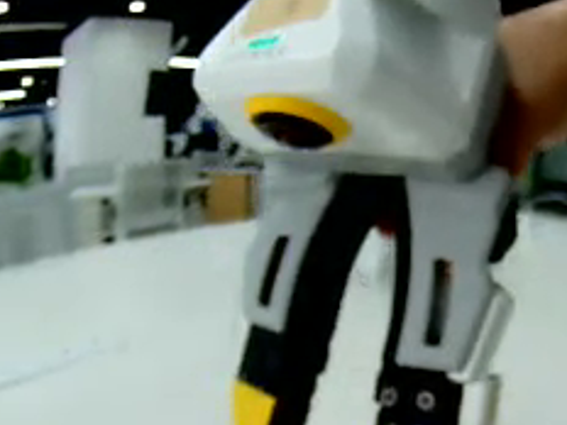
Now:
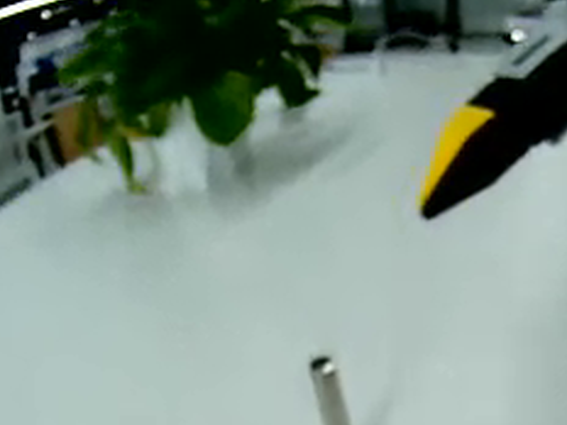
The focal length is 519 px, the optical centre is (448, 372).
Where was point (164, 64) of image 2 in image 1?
hidden
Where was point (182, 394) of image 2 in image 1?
[355, 400]
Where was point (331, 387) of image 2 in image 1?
[495, 401]
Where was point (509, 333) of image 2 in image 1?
out of view
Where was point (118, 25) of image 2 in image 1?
hidden
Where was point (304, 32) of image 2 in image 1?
hidden
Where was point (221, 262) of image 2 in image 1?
hidden
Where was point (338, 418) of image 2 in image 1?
out of view
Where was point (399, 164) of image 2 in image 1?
[539, 303]
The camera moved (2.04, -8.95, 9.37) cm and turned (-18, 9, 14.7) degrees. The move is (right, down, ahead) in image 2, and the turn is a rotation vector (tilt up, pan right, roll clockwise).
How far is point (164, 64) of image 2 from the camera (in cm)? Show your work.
In image 1: hidden, so can't triangulate
Depth: about 42.8 cm
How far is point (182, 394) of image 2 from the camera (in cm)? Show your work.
In image 1: (355, 400)
Lens distortion: too large to triangulate
Depth: about 29.1 cm
